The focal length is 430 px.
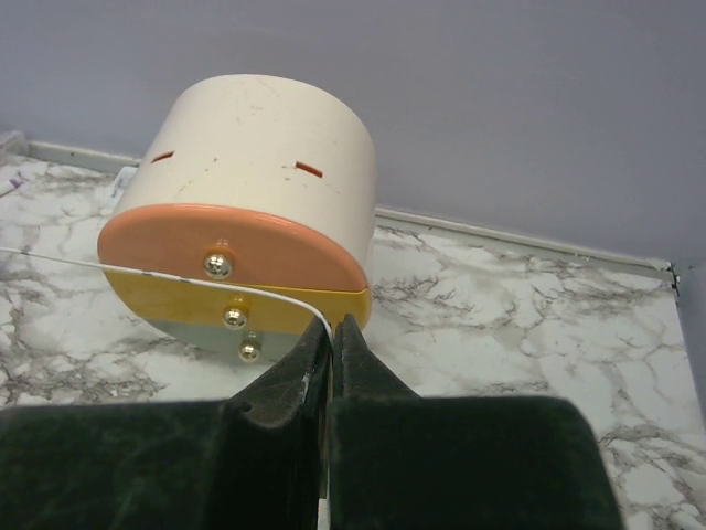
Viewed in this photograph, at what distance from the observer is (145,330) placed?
513 mm

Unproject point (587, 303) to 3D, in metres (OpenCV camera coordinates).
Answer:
(0.302, 0.046, 0.561)

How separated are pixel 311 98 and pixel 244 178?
0.119m

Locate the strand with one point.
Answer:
[131,269]

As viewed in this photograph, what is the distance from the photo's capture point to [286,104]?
1.200 ft

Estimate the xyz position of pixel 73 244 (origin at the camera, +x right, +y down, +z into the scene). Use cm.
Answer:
(-38.2, -3.2, 57.7)

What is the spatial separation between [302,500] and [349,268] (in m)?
0.265

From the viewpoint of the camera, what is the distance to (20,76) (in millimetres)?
589

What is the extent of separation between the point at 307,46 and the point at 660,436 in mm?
570

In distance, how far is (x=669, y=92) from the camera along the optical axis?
1.373ft

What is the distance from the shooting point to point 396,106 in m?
0.495

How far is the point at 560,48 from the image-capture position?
0.406 m

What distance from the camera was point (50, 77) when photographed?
0.578 meters

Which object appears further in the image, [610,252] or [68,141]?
[68,141]

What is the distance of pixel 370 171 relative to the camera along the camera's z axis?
411 mm

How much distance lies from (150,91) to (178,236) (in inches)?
13.88

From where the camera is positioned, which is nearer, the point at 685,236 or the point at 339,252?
the point at 339,252

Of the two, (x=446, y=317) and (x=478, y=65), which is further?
(x=446, y=317)
